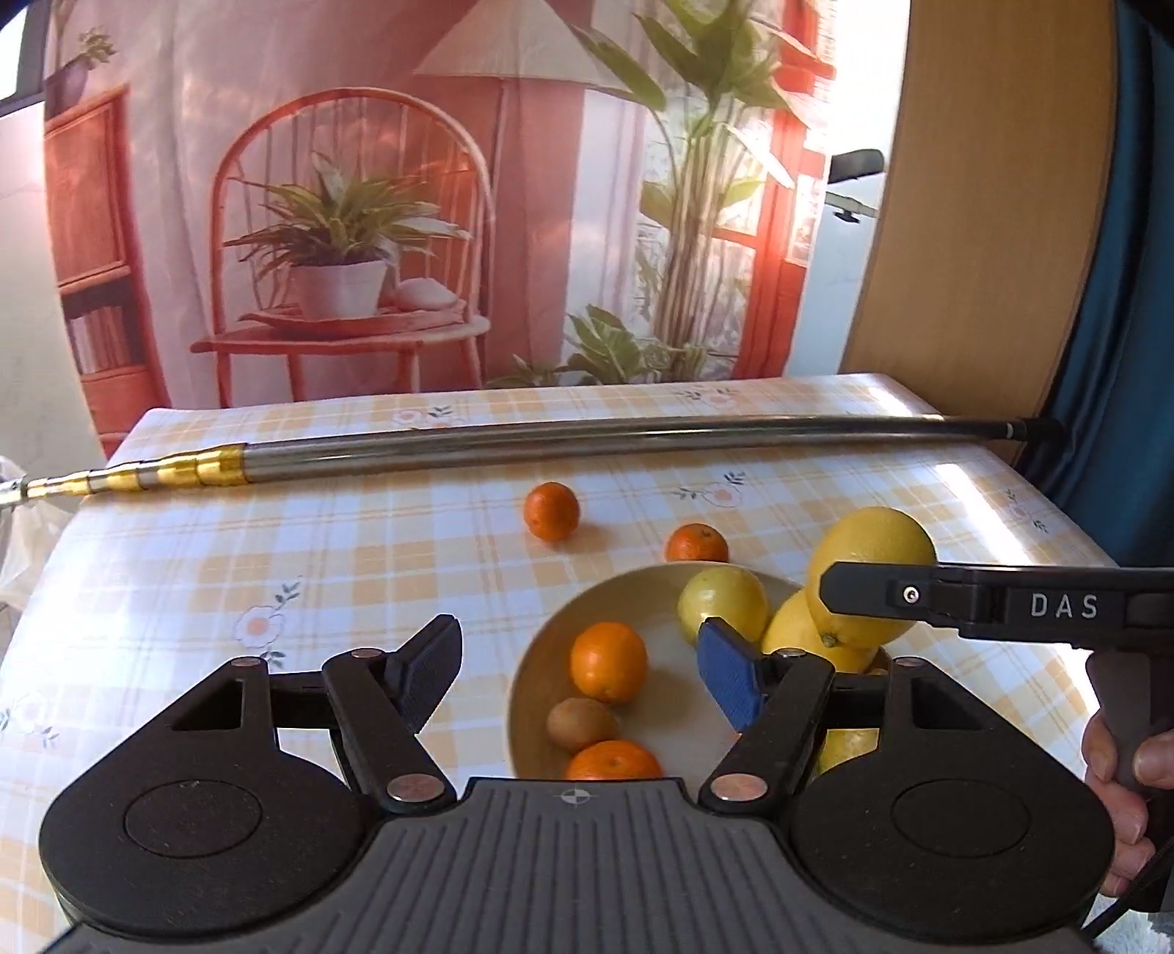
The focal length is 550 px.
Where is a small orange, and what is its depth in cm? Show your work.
Pixel: (609, 657)
Opposite edges: (609, 622), (609, 703)
Size in pixels = 703 − 622 = 81 px
True size ≈ 3.6 cm
Depth = focal length × true size ÷ size in pixels = 550 × 3.6 ÷ 81 = 24.4 cm
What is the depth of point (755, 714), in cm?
9.9
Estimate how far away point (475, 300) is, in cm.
74.2
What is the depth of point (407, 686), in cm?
9.7
